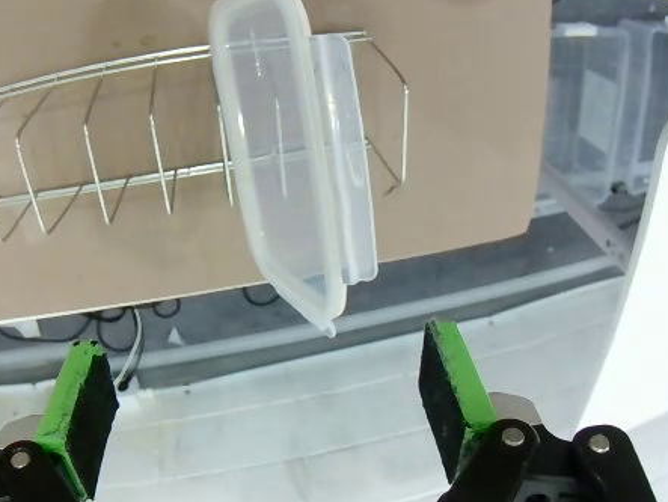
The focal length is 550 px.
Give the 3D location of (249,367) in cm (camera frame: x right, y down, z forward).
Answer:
(-27.6, 38.8, 178.1)

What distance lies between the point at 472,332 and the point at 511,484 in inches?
68.68

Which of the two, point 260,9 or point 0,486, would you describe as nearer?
point 0,486

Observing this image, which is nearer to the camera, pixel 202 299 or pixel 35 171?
pixel 35 171

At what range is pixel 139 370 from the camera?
172.9 centimetres

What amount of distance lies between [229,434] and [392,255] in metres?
1.272

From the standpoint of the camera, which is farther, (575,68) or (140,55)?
(575,68)

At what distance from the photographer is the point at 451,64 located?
15.47 inches

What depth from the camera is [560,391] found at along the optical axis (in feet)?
5.010

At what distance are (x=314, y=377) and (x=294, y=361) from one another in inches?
3.99

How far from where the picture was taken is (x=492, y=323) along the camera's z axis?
177.4 cm

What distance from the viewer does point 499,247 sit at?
1.670 m

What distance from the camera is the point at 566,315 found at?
1.732m

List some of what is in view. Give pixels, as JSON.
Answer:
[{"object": "spare lid", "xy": [285, 154]}, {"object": "wire rack", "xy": [38, 177]}]

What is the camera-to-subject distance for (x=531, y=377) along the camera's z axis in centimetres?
158.6

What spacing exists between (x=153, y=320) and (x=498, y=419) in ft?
5.408

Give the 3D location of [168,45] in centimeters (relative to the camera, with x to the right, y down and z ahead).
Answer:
(-11.4, -14.2, 34.9)

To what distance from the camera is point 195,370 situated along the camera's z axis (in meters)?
1.759
